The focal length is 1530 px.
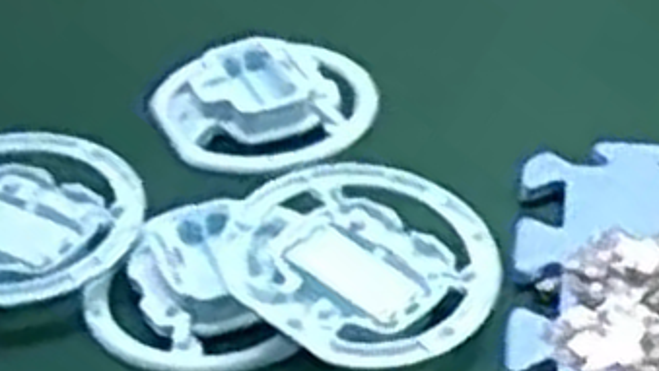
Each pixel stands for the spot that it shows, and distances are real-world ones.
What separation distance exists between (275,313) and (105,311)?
88 millimetres

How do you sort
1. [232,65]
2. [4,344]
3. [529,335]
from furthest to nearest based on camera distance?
[232,65], [4,344], [529,335]

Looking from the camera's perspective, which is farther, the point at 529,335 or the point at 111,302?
the point at 111,302

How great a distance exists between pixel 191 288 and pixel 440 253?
0.341ft

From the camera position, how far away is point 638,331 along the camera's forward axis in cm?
58.1

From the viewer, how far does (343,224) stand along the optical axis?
650 mm

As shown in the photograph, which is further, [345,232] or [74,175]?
[74,175]

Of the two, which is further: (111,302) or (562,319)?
(111,302)

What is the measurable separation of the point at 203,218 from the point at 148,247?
0.028 m

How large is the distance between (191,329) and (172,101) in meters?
0.186

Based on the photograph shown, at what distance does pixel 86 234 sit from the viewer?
680 millimetres

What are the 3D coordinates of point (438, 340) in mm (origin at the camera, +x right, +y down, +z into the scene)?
(42, 60, 590)

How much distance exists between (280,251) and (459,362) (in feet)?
0.300

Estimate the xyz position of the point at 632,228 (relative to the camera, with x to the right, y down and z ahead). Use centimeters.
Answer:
(12.7, 1.8, 63.3)

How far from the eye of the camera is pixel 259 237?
0.632 metres

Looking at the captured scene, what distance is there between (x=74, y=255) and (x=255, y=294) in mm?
93

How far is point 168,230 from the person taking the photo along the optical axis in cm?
67.3

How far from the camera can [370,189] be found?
0.654m

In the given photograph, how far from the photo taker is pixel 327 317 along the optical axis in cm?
60.5

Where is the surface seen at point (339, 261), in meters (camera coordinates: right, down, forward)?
(0.004, 0.031, 0.628)

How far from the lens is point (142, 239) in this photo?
2.183 ft

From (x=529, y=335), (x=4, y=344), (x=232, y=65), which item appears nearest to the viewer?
(x=529, y=335)

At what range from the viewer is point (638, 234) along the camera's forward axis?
632 millimetres
